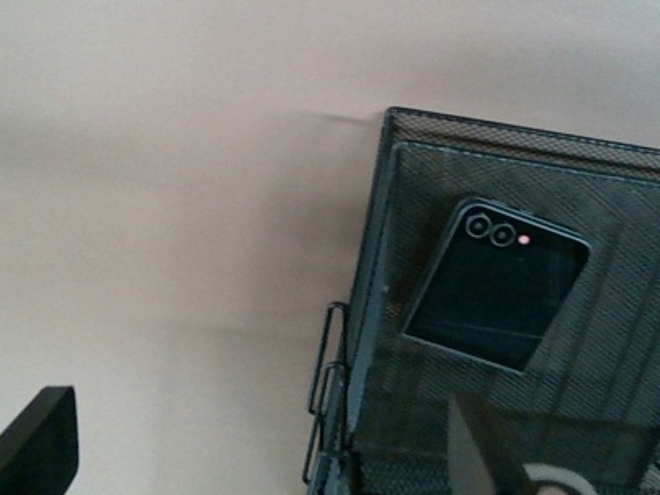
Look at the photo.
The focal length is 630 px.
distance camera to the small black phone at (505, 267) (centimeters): 31.6
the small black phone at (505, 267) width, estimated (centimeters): 7.4
